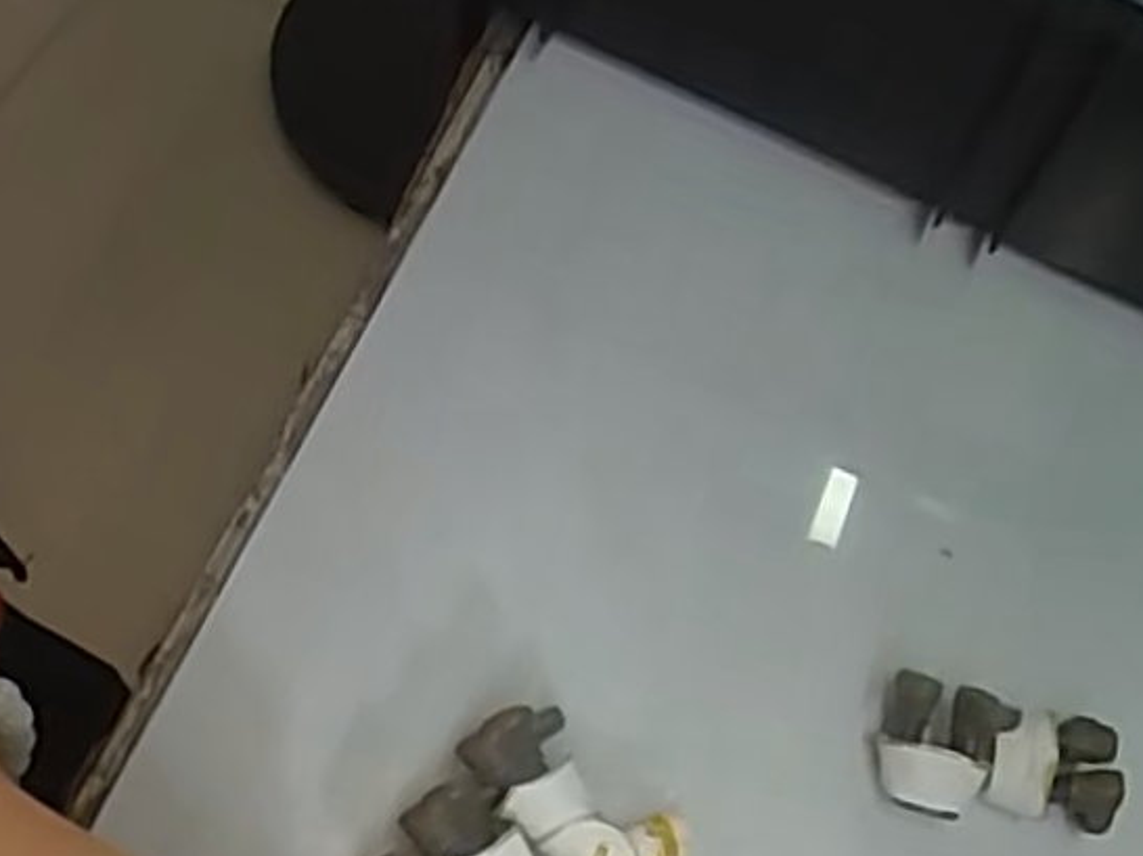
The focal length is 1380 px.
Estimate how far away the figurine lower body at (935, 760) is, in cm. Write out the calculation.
Edge pixels: (885, 686), (1016, 726)
Physical span ≈ 2.9 cm
Span in the image = √((1016 − 885)² + (726 − 686)²) = 137 px
Depth = focal length × physical span ÷ span in the image = 1380 × 2.9 ÷ 137 = 29.2 cm
